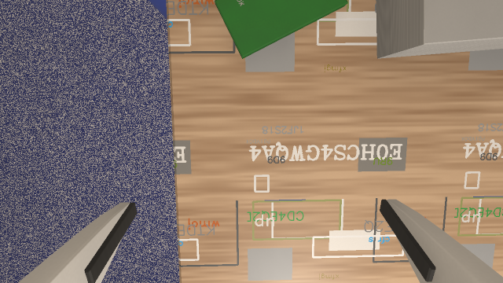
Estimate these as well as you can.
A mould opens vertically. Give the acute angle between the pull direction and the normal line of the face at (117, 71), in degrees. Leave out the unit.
0
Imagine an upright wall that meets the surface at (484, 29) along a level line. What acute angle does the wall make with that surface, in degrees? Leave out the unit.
90
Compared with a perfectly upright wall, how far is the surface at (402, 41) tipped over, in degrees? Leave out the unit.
0
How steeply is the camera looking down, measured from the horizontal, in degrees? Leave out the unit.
82
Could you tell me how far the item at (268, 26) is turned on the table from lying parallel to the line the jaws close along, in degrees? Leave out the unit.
26
